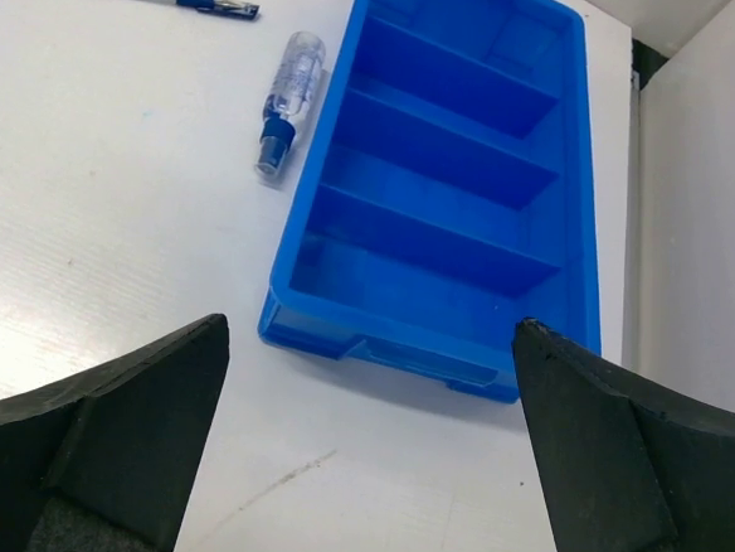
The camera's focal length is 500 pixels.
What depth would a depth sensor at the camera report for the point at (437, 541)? The range from the camera to the point at (437, 541) is 0.302 m.
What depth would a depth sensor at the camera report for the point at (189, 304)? The range from the camera to the point at (189, 304) is 0.311 m.
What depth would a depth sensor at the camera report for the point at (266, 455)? The range from the camera to the point at (266, 455) is 0.292 m.
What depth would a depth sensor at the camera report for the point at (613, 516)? The range from the camera to the point at (613, 516) is 0.081 m.
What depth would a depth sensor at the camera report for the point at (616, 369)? The range from the camera to the point at (616, 369) is 0.099 m.
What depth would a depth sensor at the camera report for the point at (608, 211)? The range from the camera to the point at (608, 211) is 0.462 m.
